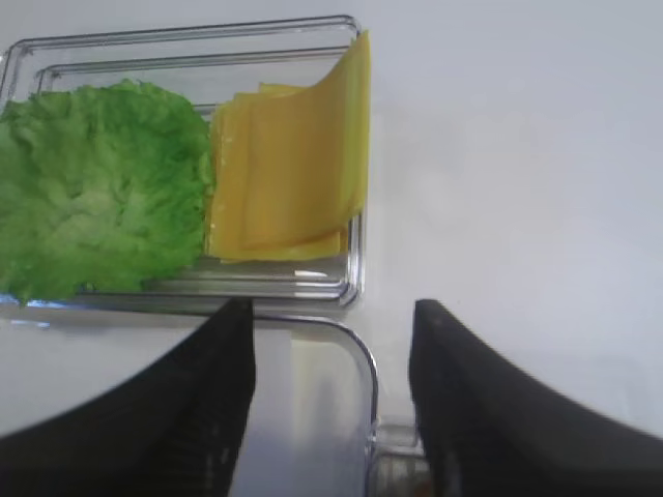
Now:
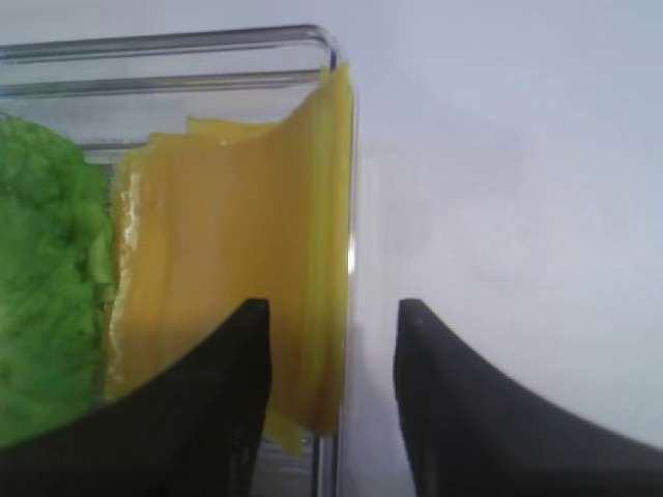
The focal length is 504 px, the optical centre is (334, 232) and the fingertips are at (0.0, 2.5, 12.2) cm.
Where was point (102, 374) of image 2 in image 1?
[206, 240]
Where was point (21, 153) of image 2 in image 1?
[150, 105]
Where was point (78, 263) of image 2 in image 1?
[192, 167]
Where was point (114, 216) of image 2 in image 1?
[213, 143]
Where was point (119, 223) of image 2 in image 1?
[217, 147]
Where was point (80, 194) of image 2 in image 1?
[190, 129]
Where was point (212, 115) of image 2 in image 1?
[275, 81]
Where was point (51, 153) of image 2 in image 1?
[170, 105]
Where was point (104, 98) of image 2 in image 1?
[204, 68]
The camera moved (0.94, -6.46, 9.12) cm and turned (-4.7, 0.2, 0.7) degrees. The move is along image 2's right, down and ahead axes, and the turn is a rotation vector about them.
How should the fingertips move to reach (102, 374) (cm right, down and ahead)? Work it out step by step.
Same point in image 1: (206, 240)
Lens distortion: small
Corrected for the turn = (206, 240) rotated by (4.7, -0.2, -0.7) degrees = (204, 200)
Parallax in y = 200 - 374 = -174 px
Pixels from centre = 200 - 232 = -32 px
Depth = (focal length × move down - pixels from centre × move ahead) / parallax = (504 × (-6.46) - (-32) × 9.12) / (-174) = (-3255.84 - (-291.84)) / (-174) = -2964 / (-174) = 17.0 cm
Right of the camera = (x - centre x) × depth / focal length = (102 - 334) × 17.0 / 504 = -7.8 cm
Down from the camera = (y - centre y) × depth / focal length = (374 - 232) × 17.0 / 504 = 4.8 cm
From the fingertips = (right, down, depth) - fingertips = (-7.8, 4.8, 17.0) - (0.0, 2.5, 12.2) = (-7.8, 2.3, 4.8) cm
Would closing now pinch that exact spot? no
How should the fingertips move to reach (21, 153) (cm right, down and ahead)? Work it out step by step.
Same point in image 1: (150, 105)
Lens distortion: small
Corrected for the turn = (150, 105) rotated by (4.7, -0.2, -0.7) degrees = (142, 62)
Parallax in x = 142 - 21 = 121 px
Pixels from centre = 142 - 334 = -192 px
Depth = (focal length × move right - pixels from centre × move ahead) / parallax = (504 × 0.94 - (-192) × 9.12) / 121 = (473.76 - (-1751.04)) / 121 = 2224.8 / 121 = 18.4 cm
Right of the camera ≈ -11.3 cm
Down from the camera ≈ -2.8 cm
From the fingertips = (right, down, depth) - fingertips = (-11.3, -2.8, 18.4) - (0.0, 2.5, 12.2) = (-11.3, -5.3, 6.2) cm
Would closing now pinch that exact spot? no
